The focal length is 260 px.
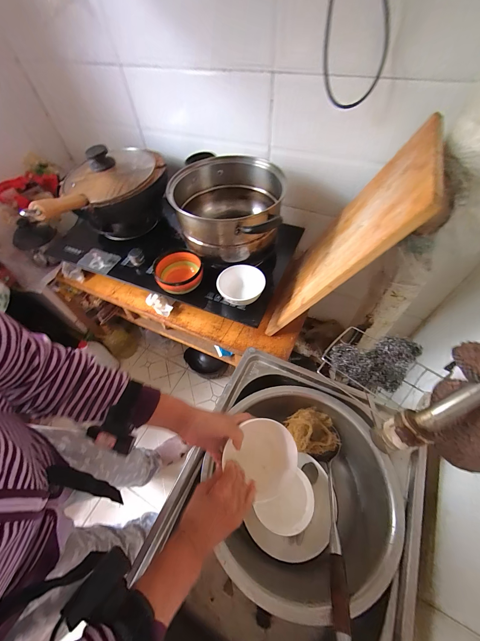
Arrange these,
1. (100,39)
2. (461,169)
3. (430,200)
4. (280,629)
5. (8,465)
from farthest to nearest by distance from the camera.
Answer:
1. (100,39)
2. (280,629)
3. (461,169)
4. (430,200)
5. (8,465)

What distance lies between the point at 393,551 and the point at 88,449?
2.080ft

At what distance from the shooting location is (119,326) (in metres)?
1.359

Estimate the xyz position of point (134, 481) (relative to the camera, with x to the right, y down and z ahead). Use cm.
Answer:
(-37.3, 56.8, 87.3)

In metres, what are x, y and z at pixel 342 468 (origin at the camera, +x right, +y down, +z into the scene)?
(0.230, 0.337, 0.582)

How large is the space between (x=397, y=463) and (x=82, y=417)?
1.816 feet

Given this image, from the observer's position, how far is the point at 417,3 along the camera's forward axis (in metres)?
0.512

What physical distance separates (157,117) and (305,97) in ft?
1.463

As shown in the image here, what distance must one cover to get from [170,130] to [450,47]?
0.712m

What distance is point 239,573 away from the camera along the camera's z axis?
41.4 centimetres

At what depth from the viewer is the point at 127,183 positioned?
0.698 m

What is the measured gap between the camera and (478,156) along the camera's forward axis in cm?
39.2

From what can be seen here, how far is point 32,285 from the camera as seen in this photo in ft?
2.758

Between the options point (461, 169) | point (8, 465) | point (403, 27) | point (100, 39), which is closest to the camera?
point (8, 465)

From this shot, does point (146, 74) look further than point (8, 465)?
Yes

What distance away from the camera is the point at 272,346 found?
2.237 feet

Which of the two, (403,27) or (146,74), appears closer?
(403,27)

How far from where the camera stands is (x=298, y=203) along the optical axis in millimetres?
774

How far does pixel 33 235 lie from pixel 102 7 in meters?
0.629

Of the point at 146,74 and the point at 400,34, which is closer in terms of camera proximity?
the point at 400,34

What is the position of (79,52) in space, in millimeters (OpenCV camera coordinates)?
(-438, -725, 692)

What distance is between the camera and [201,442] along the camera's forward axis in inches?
16.34

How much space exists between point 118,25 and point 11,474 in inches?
37.69
